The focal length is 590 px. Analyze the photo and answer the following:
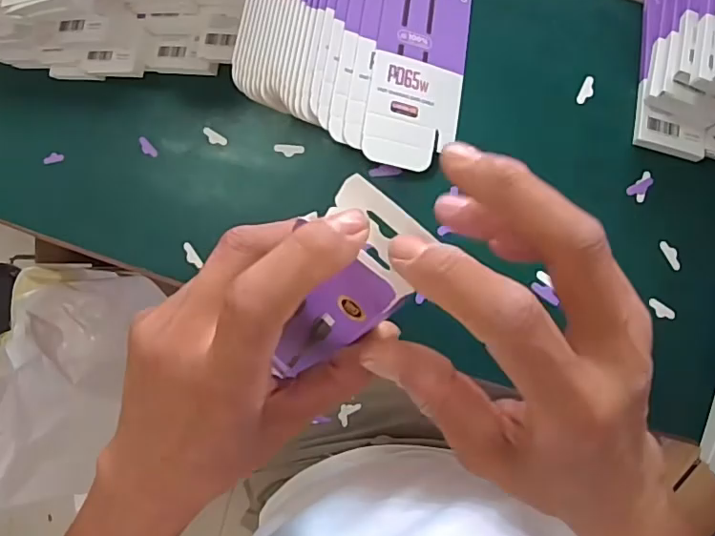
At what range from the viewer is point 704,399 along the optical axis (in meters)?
0.36

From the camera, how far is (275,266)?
0.20m

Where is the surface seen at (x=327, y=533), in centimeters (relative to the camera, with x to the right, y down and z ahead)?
(-1.7, 18.1, 37.0)

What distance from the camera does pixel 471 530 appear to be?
37.1 cm

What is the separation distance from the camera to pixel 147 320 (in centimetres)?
24.6

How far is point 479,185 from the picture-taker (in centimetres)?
20.5

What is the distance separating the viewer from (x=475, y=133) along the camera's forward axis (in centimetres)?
38.9

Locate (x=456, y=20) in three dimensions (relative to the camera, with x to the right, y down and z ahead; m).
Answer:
(0.073, -0.173, 0.382)

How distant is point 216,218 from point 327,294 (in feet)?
0.61

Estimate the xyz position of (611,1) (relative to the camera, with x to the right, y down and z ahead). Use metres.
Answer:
(0.195, -0.197, 0.375)

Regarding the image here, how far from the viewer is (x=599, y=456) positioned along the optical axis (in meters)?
0.20

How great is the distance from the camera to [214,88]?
422 millimetres

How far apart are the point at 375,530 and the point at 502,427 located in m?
0.19

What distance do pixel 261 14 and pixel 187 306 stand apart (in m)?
0.21

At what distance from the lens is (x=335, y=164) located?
40.4 centimetres

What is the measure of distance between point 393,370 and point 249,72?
0.22 meters
